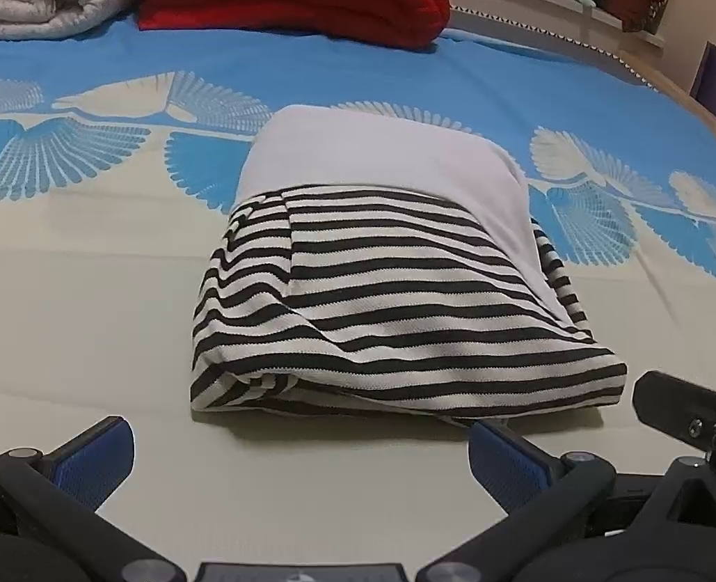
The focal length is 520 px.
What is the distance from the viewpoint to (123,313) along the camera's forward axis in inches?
13.11

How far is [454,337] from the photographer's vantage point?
301mm

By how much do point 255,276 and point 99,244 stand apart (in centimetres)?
17.6

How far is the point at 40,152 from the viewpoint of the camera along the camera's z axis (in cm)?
45.0

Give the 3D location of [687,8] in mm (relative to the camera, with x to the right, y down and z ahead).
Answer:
(1100, -910, 1246)

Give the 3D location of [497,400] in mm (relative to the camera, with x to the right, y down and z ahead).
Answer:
(86, 67, 306)

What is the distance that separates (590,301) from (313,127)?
11.61 inches

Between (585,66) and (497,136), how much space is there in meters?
0.73

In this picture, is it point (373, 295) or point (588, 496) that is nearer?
point (588, 496)

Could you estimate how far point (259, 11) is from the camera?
816 mm

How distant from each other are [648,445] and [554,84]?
85.0 cm

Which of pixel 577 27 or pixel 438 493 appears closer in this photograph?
pixel 438 493

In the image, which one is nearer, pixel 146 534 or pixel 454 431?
pixel 146 534

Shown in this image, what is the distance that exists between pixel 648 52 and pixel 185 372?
5.890 feet

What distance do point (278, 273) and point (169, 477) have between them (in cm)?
13.0

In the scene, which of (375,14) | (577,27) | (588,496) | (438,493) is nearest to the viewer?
(588,496)

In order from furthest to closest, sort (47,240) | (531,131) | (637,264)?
1. (531,131)
2. (637,264)
3. (47,240)

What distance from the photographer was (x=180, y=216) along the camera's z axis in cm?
42.4

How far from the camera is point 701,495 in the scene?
0.08 meters

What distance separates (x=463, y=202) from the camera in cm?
37.4

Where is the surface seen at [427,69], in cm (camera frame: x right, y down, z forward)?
(12.9, -38.9, 85.2)

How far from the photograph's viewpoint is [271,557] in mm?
238

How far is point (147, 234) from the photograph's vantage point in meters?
0.40
